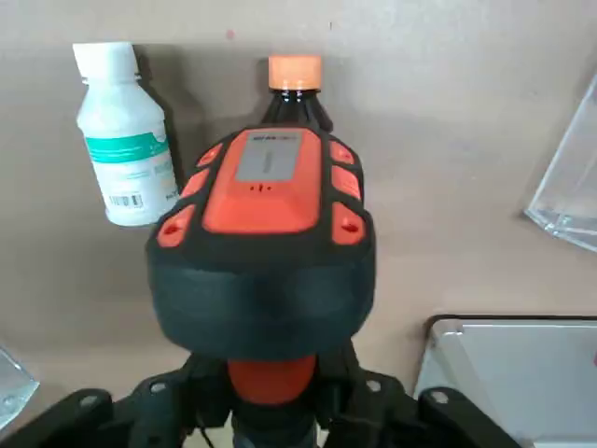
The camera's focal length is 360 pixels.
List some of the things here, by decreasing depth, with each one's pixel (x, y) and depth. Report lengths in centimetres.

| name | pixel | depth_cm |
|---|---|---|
| clear plastic container | [564, 203] | 25.8 |
| gray tray | [535, 377] | 25.5 |
| white plastic bottle | [121, 126] | 18.8 |
| dark bottle orange cap | [285, 72] | 18.6 |

